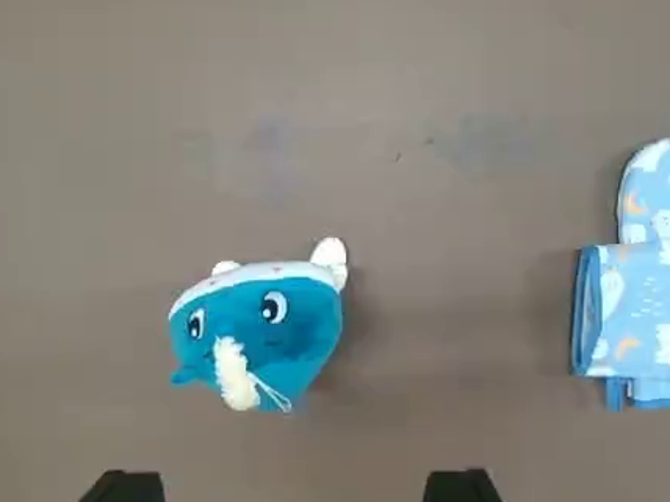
The spot at pixel (367, 194) is at a depth of 24 inches.
Along the camera's viewing axis, the spot at pixel (94, 30) is 24 inches out.
The spot at pixel (94, 30) lies at a distance from the spot at pixel (367, 194) of about 12 inches.
